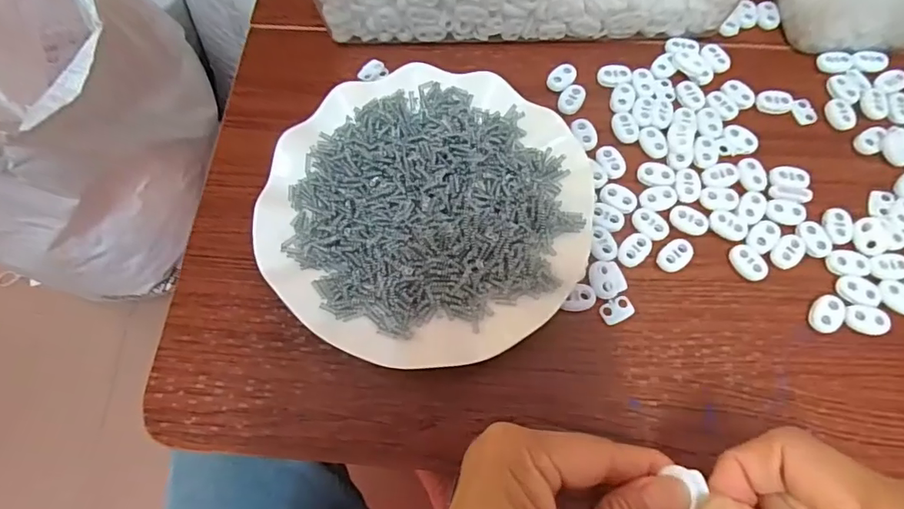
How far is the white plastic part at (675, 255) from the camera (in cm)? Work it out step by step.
Edges: (660, 268), (690, 243)
Actual span ≈ 2.3 cm
Apparent span = √((690 − 660)² + (268 − 243)²) = 39 px
Focal length ≈ 510 px
Depth = focal length × actual span ÷ apparent span = 510 × 2.3 ÷ 39 = 30.1 cm
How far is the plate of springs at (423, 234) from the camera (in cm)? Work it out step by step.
Edges: (252, 211), (593, 211)
Actual span ≈ 20.1 cm
Apparent span = 593 − 252 = 341 px
Depth = focal length × actual span ÷ apparent span = 510 × 20.1 ÷ 341 = 30.1 cm
